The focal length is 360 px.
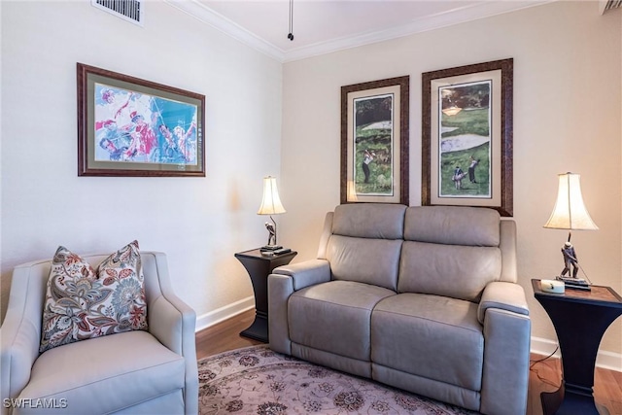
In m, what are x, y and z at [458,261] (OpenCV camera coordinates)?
(1.02, 0.38, 2.49)

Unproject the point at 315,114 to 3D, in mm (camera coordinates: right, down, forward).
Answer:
(45, -969, 3717)

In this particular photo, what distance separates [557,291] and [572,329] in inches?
8.5

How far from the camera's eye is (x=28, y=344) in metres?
1.53

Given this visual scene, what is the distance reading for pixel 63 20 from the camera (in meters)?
2.15

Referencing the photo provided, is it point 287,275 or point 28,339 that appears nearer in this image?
point 28,339

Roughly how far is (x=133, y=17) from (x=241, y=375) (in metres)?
2.55

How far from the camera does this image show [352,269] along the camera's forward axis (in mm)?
2850

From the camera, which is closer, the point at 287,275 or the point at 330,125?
the point at 287,275

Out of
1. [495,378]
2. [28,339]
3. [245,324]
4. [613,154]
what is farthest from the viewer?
[245,324]

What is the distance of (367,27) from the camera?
128 inches

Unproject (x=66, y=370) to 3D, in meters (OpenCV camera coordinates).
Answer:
(-1.00, 0.67, 1.46)

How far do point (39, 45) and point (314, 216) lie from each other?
2.53m

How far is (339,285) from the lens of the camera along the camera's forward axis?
2.67 m

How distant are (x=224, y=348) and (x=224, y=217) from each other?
114 cm

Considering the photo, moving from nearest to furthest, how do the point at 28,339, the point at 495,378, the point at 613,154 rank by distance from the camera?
the point at 28,339 → the point at 495,378 → the point at 613,154

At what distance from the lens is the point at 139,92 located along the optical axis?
2551 millimetres

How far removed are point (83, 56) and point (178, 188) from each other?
107cm

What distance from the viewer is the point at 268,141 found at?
3797 millimetres

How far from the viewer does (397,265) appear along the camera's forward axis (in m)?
2.73

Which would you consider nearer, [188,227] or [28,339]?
[28,339]

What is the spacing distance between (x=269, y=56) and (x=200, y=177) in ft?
5.17

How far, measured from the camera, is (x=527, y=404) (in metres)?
2.00
